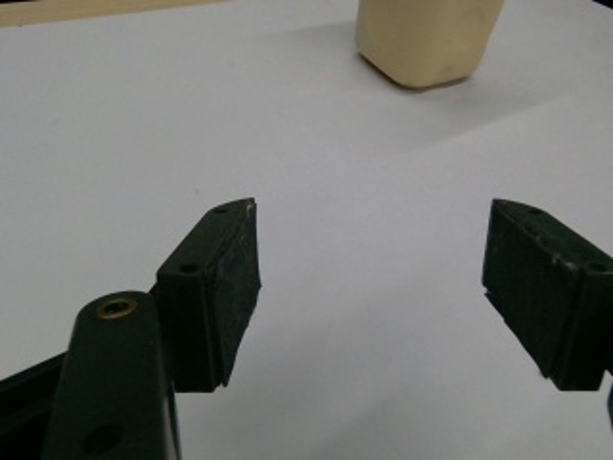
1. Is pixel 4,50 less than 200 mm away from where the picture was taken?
No
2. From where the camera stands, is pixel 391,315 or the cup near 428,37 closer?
Pixel 391,315
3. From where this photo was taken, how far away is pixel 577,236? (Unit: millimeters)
82 mm
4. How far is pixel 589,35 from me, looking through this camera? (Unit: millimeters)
407 mm
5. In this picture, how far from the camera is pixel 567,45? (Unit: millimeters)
389 mm
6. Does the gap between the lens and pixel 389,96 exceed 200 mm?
Yes
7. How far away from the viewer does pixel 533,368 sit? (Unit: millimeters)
163 mm
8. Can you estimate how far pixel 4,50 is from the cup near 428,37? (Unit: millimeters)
288 mm
